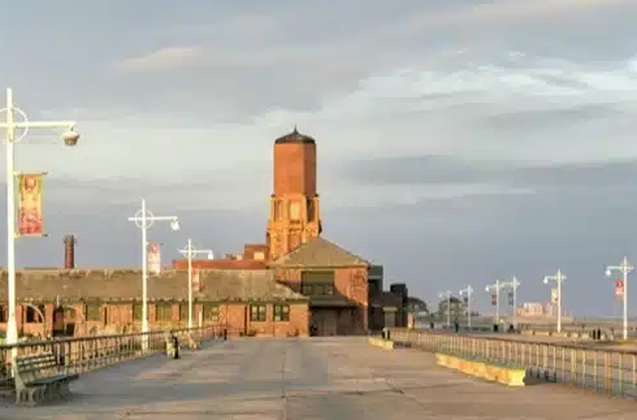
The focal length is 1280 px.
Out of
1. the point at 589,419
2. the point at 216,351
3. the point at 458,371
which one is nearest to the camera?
the point at 589,419

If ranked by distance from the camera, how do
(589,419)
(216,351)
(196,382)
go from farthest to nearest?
(216,351) → (196,382) → (589,419)

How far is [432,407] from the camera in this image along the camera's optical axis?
25112mm

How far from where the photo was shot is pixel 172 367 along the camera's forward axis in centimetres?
4488

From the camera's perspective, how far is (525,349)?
4345cm

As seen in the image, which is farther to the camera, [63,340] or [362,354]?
[362,354]

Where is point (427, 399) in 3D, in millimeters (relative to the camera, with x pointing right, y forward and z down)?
(2335, 27485, 4087)

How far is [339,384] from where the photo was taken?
33356 mm

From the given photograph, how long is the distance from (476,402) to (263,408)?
5.02 m

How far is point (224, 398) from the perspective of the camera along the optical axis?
27.4 m

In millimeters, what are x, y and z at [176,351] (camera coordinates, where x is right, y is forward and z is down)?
(-6053, 54198, 6031)

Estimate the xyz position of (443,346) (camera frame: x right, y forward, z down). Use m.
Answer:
(5.90, 60.16, 6.43)

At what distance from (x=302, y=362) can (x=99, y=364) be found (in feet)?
28.0

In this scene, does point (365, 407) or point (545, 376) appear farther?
point (545, 376)

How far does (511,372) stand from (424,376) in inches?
194

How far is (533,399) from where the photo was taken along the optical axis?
90.3 feet

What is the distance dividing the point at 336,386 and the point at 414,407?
7.20 metres

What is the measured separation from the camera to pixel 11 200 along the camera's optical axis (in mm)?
31697

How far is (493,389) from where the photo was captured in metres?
31.6

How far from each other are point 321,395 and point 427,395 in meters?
2.39

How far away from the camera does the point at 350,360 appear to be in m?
50.7

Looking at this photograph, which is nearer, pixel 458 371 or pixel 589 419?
pixel 589 419

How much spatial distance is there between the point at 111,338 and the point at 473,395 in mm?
21274
